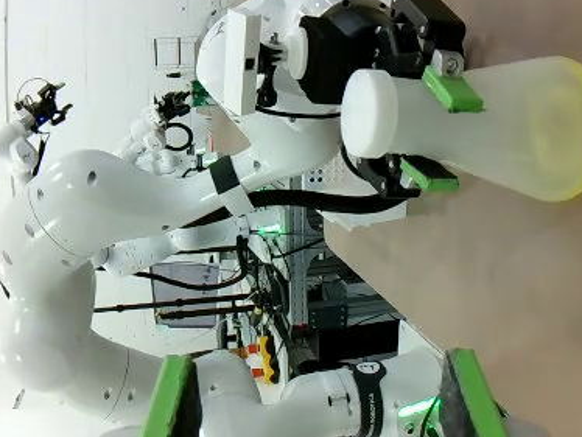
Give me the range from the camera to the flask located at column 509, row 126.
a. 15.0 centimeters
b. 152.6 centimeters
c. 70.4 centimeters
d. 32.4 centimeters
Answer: d
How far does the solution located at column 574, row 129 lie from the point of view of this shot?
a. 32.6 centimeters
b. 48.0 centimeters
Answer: a
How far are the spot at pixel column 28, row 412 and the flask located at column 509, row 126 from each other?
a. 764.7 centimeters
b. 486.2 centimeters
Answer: b
